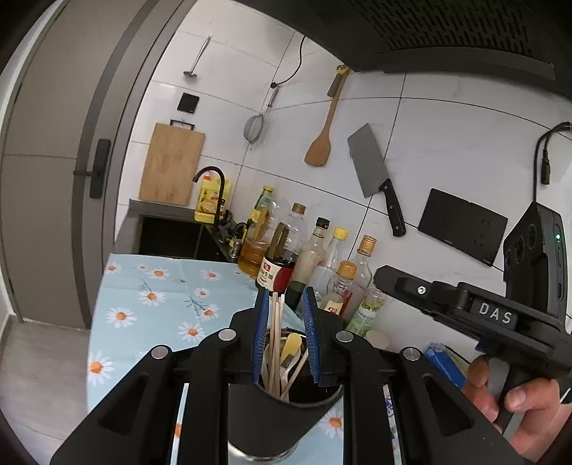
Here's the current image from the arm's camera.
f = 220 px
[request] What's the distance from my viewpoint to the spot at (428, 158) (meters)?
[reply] Roughly 0.36 meters.
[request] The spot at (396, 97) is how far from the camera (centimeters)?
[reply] 42 centimeters from the camera.
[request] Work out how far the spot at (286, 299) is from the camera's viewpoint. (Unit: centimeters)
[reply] It's about 57 centimeters away.
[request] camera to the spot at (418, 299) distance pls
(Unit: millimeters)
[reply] Roughly 129 millimeters.
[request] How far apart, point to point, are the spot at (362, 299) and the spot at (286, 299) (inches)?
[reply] Just about 9 inches.
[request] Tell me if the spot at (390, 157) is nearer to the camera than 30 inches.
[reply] Yep
